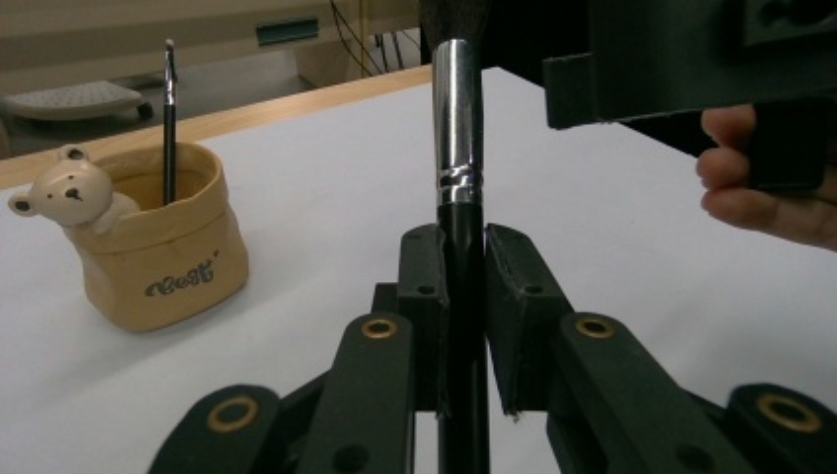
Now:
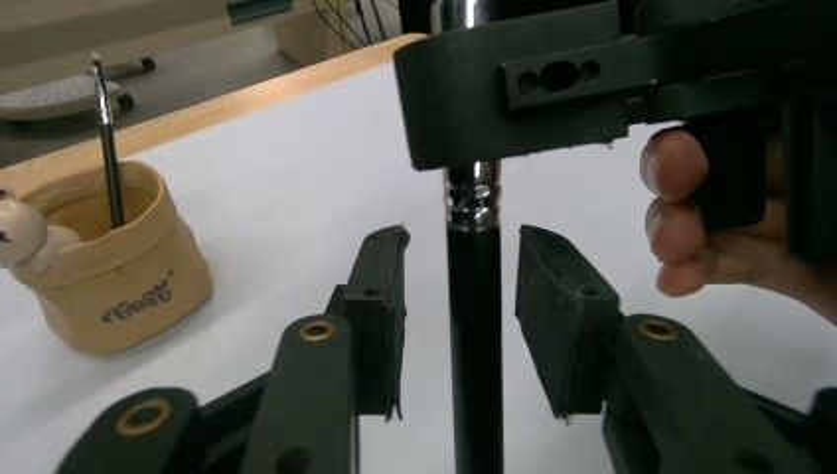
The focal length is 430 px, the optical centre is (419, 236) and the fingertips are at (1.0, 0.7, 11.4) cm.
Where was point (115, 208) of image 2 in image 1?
[168, 186]
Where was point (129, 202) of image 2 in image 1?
[180, 183]
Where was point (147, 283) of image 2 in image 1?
[193, 260]
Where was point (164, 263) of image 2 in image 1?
[212, 243]
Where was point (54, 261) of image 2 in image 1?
[114, 226]
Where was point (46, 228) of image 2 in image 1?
[112, 193]
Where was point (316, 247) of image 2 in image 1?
[347, 246]
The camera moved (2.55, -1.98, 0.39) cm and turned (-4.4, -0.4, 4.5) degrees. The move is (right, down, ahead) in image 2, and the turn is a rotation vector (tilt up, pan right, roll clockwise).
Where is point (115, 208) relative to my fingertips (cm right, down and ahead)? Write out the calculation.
Same point in image 1: (168, 186)
Lens distortion: small
With the camera's turn undone = (168, 186) rotated by (4.4, 0.4, -4.5) degrees = (165, 172)
Parallax in x = 165 - 115 = 50 px
Pixels from centre = 165 - 419 = -254 px
Depth = (focal length * move right - pixels from centre * move ahead) / parallax = (430 * 2.55 - (-254) * 0.39) / 50 = (1096.5 - (-99.06)) / 50 = 1195.56 / 50 = 23.9 cm
Right of the camera ≈ -17.1 cm
Down from the camera ≈ -1.6 cm
From the fingertips = (right, down, depth) - fingertips = (-17.1, -1.6, 23.9) - (1.0, 0.7, 11.4) = (-18.1, -2.3, 12.5) cm
Between the fingers? no
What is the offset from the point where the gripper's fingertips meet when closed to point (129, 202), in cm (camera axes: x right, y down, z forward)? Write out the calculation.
Same point in image 1: (180, 183)
Lens distortion: small
With the camera's turn undone = (180, 183) rotated by (4.4, 0.4, -4.5) degrees = (177, 168)
Parallax in x = 177 - 129 = 48 px
Pixels from centre = 177 - 419 = -242 px
Depth = (focal length * move right - pixels from centre * move ahead) / parallax = (430 * 2.55 - (-242) * 0.39) / 48 = (1096.5 - (-94.38)) / 48 = 1190.88 / 48 = 24.8 cm
Right of the camera ≈ -16.9 cm
Down from the camera ≈ -2.0 cm
From the fingertips = (right, down, depth) - fingertips = (-16.9, -2.0, 24.8) - (1.0, 0.7, 11.4) = (-17.9, -2.7, 13.4) cm
Between the fingers? no
